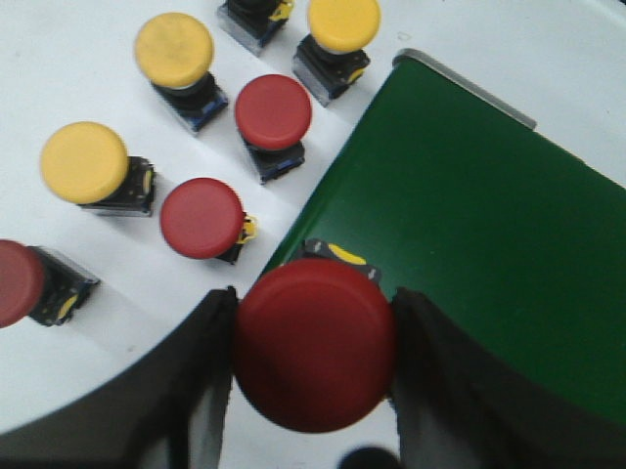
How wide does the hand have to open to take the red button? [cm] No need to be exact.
4 centimetres
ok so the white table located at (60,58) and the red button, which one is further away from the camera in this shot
the white table
